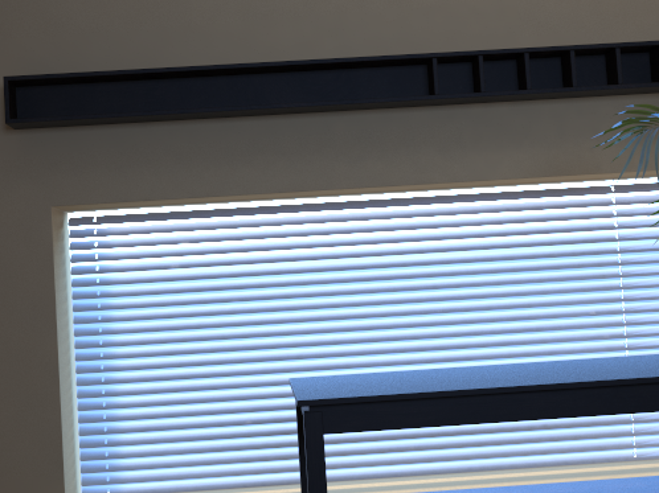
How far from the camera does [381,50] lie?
5496mm

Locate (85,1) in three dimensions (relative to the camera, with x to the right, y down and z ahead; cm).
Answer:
(-114, -114, 542)

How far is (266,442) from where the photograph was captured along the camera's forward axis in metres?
5.76

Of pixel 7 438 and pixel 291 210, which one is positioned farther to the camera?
pixel 291 210

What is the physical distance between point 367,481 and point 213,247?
1355 millimetres

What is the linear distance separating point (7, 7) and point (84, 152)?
77 centimetres

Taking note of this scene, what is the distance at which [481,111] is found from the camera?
18.1ft

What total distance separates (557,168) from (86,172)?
2199 millimetres

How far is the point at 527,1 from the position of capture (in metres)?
5.55

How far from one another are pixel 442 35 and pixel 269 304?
1555mm

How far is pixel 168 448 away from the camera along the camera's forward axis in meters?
5.73

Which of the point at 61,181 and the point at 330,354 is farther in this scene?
the point at 330,354

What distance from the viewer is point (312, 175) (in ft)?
17.9

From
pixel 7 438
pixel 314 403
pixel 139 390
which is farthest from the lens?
pixel 139 390

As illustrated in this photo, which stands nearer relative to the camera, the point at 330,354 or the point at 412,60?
the point at 412,60

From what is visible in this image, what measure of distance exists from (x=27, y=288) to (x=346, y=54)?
1.83 meters

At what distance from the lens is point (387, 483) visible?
18.5ft

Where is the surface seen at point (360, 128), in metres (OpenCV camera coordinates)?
(0.15, -0.55, 5.48)

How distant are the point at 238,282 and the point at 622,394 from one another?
7.92 feet

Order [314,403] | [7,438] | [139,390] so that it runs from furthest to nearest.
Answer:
[139,390] > [7,438] > [314,403]

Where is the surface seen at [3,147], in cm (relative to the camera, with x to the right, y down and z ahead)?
(-151, -46, 537)

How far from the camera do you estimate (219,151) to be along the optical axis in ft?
17.8

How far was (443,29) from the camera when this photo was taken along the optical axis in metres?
5.52
